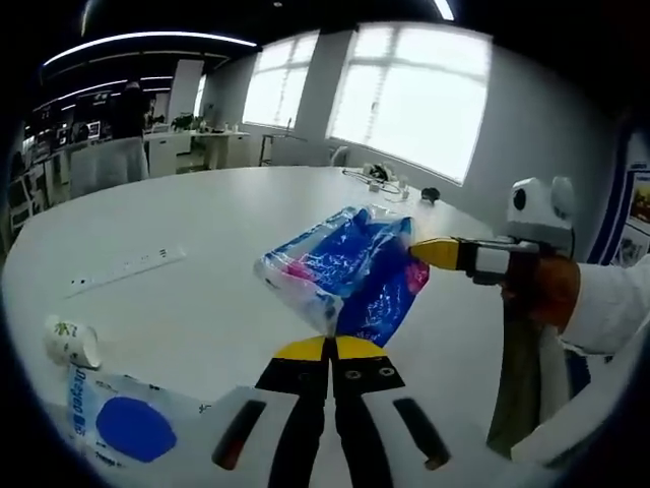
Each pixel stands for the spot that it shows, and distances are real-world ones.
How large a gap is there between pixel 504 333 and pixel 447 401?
26.1cm

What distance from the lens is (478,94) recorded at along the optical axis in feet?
4.26

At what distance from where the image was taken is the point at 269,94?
304.5 centimetres

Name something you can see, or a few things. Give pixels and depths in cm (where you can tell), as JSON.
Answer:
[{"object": "paper cup", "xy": [69, 341]}, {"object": "white power strip", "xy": [127, 269]}, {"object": "blue-and-white packet", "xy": [117, 422]}, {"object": "white desk", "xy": [223, 234], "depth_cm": 43.0}, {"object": "blue plastic bag", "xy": [344, 269], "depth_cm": 14.7}]

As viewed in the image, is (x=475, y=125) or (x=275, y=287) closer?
(x=275, y=287)

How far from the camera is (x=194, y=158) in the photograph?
379.7cm

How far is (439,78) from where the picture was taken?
1.49 m

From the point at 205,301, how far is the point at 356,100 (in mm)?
2627

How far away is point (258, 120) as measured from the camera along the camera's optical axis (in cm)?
337.4

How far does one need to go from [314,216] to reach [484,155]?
182.5 cm

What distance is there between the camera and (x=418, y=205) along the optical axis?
1.08 meters

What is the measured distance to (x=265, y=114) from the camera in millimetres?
3221

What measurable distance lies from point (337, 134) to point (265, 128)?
1577 mm

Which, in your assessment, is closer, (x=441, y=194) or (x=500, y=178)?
(x=500, y=178)

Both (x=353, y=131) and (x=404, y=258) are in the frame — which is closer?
(x=404, y=258)

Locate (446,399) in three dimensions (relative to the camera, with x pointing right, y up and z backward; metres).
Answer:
(0.159, -0.218, -0.202)

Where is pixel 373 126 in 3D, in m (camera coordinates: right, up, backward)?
(0.478, 1.285, -2.134)

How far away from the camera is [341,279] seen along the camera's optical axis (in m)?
0.14
